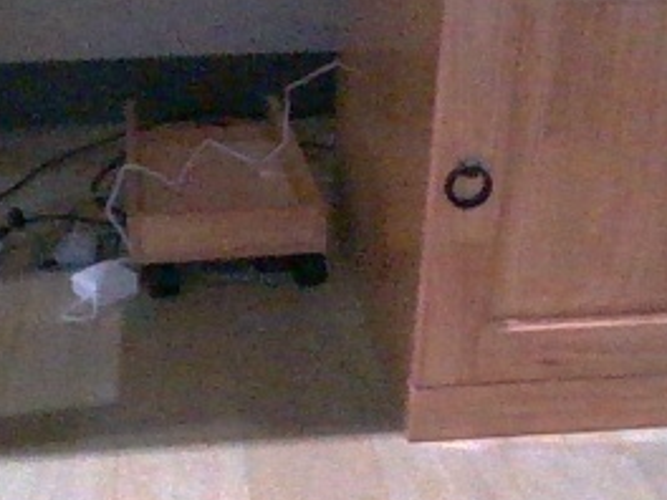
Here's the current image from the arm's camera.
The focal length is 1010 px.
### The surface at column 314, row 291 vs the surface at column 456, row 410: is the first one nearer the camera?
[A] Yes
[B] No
B

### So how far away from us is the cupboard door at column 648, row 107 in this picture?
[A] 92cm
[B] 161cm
A

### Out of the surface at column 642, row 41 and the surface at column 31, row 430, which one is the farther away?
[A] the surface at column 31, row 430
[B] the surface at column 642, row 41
A

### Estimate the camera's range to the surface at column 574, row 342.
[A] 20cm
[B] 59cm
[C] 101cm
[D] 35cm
C

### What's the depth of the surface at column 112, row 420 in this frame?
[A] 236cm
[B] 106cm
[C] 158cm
B

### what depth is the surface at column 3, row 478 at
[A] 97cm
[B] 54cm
A

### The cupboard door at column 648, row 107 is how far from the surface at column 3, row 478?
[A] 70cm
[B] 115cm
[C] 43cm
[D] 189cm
A

